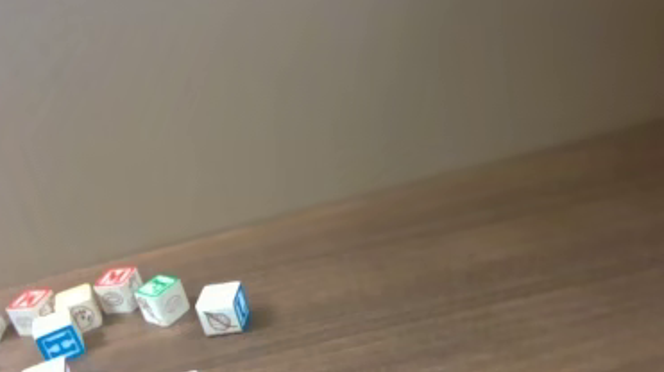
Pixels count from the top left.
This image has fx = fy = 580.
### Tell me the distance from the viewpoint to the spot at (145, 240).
24.4 inches

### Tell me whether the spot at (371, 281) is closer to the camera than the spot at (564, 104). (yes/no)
yes

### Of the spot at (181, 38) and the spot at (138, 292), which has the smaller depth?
the spot at (138, 292)

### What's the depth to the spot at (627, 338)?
14.0 inches

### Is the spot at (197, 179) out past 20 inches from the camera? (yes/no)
yes

